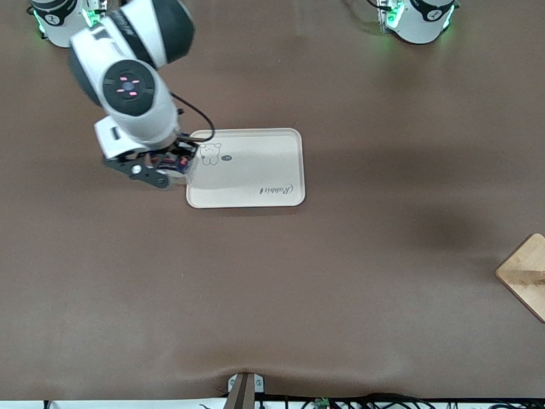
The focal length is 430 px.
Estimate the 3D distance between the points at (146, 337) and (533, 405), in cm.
87.2
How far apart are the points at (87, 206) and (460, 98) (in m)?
1.056
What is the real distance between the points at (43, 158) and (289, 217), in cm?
68.1
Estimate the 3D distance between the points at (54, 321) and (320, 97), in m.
0.899
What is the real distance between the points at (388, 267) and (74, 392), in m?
0.779
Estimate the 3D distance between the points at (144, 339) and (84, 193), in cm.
40.3
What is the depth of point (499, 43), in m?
1.264
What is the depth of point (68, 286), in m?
1.042
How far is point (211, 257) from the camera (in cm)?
105.9
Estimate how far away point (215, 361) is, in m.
0.962
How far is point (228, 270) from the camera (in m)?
1.048
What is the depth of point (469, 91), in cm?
120.7
